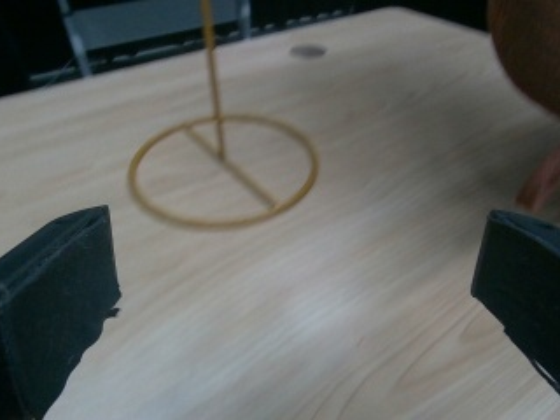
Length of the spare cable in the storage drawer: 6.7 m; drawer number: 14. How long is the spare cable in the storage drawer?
The spare cable is 6.7 m long.
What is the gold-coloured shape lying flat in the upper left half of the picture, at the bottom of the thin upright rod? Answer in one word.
Ring
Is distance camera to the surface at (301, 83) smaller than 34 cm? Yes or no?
no
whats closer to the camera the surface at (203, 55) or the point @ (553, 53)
The point @ (553, 53) sits closer.
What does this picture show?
Two dark gripper fingers reach over a light wood-grain surface where a thin gold rod stands on a ring-shaped base, with part of a brownish rounded shape at the upper right.
